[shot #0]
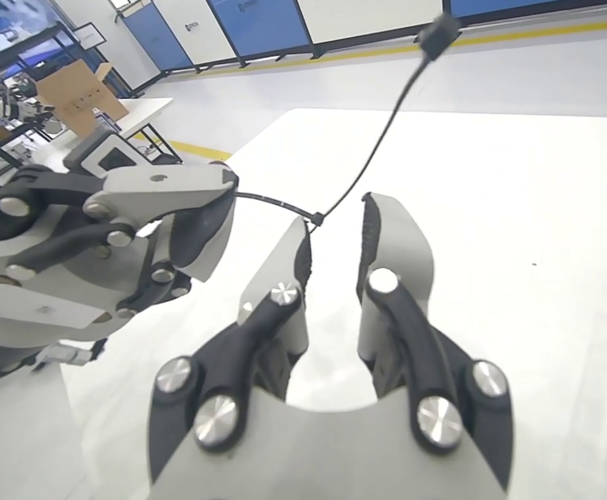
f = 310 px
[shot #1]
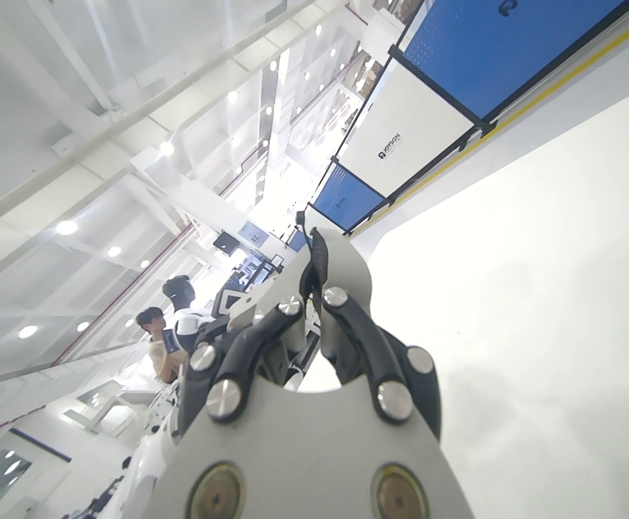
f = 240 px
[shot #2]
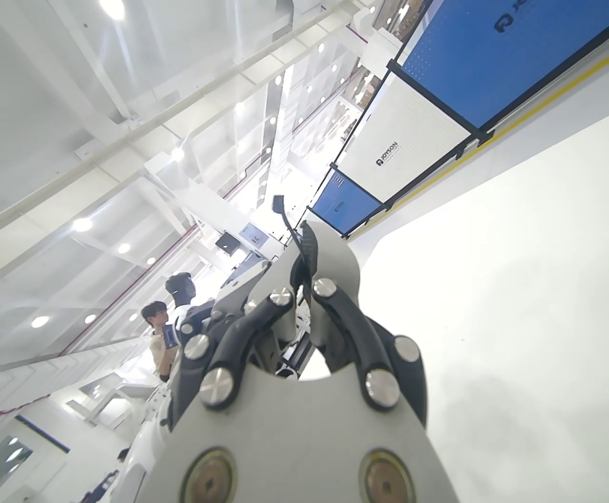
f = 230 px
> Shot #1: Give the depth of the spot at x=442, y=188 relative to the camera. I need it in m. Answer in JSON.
{"result_m": 2.08}
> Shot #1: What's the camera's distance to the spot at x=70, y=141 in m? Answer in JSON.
{"result_m": 4.48}
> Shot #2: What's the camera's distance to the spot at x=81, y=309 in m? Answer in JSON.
{"result_m": 6.00}
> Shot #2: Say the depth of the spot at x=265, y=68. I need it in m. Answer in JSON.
{"result_m": 6.79}
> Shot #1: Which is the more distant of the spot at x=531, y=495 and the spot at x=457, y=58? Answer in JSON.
{"result": "spot at x=457, y=58"}
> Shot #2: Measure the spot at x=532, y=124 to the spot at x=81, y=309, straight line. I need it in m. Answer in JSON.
{"result_m": 9.62}
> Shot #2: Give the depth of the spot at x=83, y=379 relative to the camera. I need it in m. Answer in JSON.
{"result_m": 6.22}
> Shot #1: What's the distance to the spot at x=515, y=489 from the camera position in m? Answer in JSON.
{"result_m": 0.15}
